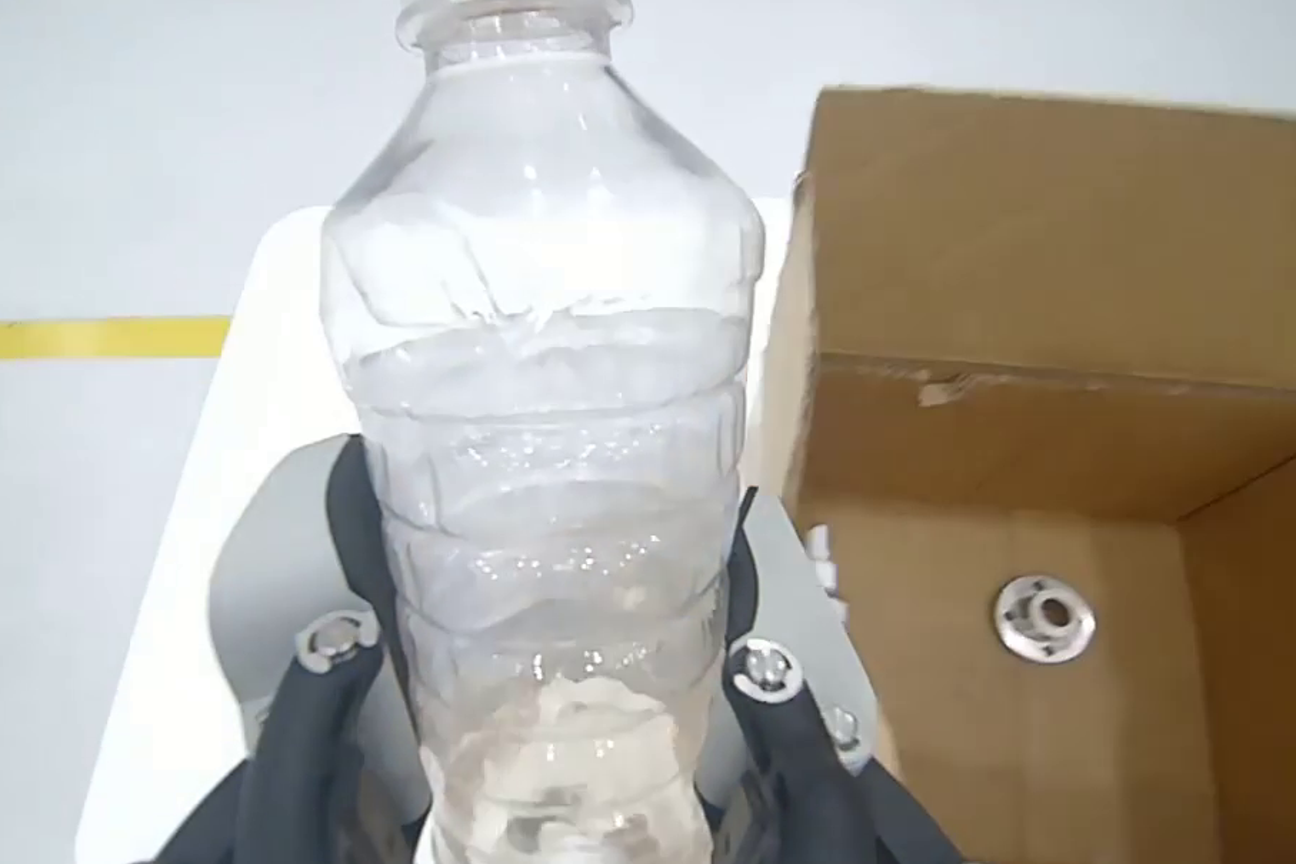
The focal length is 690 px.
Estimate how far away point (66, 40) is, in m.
1.791
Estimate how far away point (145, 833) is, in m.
0.441
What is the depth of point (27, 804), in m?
1.053
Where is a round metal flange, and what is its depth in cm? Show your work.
Location: (1040, 619)
Opposite edges: (993, 619), (1095, 619)
Size in pixels = 1095 - 993 = 102 px
True size ~ 6.0 cm
Distance = focal length * true size / size in pixels = 690 * 6.0 / 102 = 40.6 cm
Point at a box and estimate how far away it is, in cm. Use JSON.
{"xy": [1118, 352], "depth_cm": 31.2}
